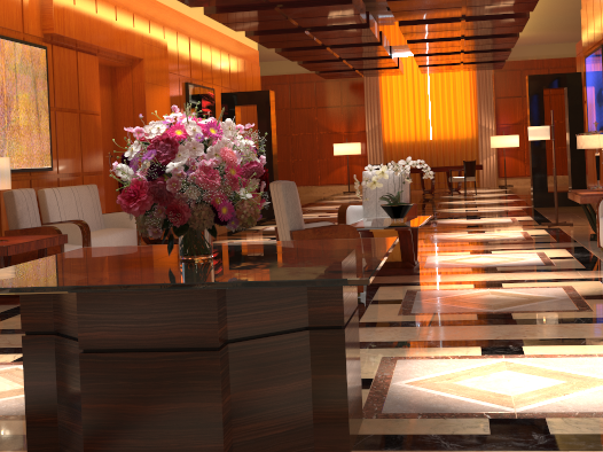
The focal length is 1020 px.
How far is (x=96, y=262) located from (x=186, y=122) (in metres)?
0.74

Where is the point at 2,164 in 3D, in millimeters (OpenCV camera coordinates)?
(-2589, -533, 8766)

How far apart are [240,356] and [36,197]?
7160mm

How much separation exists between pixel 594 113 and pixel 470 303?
9.05 metres

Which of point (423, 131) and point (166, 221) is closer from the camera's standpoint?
point (166, 221)

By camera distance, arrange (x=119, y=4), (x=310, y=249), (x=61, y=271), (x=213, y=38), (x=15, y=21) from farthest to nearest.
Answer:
(x=213, y=38) > (x=119, y=4) > (x=15, y=21) > (x=310, y=249) > (x=61, y=271)

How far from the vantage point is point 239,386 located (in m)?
3.77

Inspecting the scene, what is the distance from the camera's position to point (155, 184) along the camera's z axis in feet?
13.2

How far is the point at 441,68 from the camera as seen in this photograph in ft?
85.5

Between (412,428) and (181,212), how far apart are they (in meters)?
1.32

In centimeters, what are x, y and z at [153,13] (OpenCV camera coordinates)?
(-240, -343, 1622)

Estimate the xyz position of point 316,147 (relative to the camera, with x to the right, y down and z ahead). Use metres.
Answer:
(0.48, -2.43, 31.34)

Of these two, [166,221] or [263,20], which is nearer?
[166,221]

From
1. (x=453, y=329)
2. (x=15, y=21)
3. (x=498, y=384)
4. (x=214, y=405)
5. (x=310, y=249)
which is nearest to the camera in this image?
(x=214, y=405)

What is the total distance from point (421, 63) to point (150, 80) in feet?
34.6

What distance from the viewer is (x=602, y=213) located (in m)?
10.8

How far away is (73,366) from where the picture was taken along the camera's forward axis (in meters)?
3.97

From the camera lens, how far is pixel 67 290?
3.52 meters

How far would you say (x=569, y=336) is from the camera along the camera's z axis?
6174mm

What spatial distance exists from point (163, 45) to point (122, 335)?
13.0 m

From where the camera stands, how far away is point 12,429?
4.58 m

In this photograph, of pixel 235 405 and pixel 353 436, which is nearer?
pixel 235 405

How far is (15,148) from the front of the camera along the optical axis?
10.8 meters
